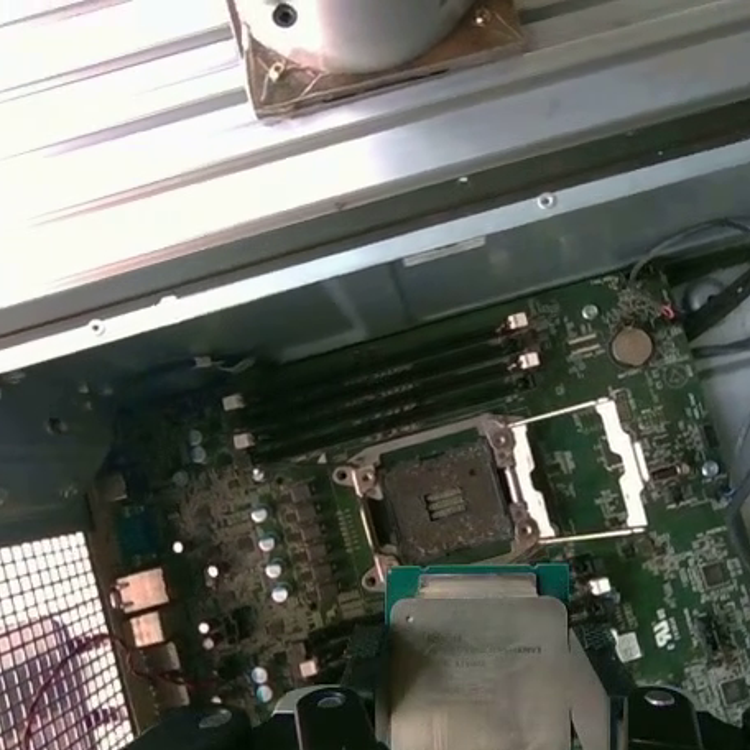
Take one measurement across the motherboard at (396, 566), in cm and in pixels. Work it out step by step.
Real size ≈ 28.5 cm
Opposite edges: (153, 628), (727, 484)
Apparent size = √((727 − 153)² + (628 − 484)²) = 592 px
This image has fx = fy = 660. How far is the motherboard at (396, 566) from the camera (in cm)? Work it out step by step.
Distance from the camera = focal length × real size / apparent size = 660 × 28.5 / 592 = 31.8 cm
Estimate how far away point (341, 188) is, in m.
0.370
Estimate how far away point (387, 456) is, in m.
0.335
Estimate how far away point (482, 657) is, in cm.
15.6
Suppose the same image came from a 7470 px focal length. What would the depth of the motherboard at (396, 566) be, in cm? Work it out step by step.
Distance from the camera = focal length × real size / apparent size = 7470 × 28.5 / 592 = 359.6 cm
